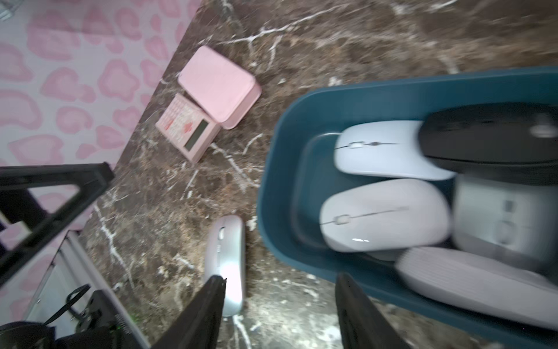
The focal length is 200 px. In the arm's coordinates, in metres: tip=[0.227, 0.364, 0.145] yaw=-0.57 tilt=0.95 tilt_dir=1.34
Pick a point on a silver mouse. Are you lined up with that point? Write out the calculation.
Silver mouse: at (225, 256)
Where the gripper would land, going straight down: (315, 279)
Error right in the image ≈ -0.121 m
Error up in the image ≈ 0.018 m
Image right, in the arm's axes = (cos(yaw), sin(yaw)) = (cos(-0.57), sin(-0.57)) = (0.842, -0.540)
Image up, in the arm's axes = (-sin(yaw), cos(yaw)) = (0.540, 0.842)
Move = error right × image right + error up × image up = -0.121 × (0.842, -0.540) + 0.018 × (0.540, 0.842) = (-0.092, 0.080) m
New position = tip + move = (0.227, 0.364) + (-0.092, 0.080) = (0.135, 0.444) m
Length of the move = √((-0.092)² + 0.080²) = 0.122 m
Lined up (within 0.02 m)? 0.122 ≥ 0.02, so no
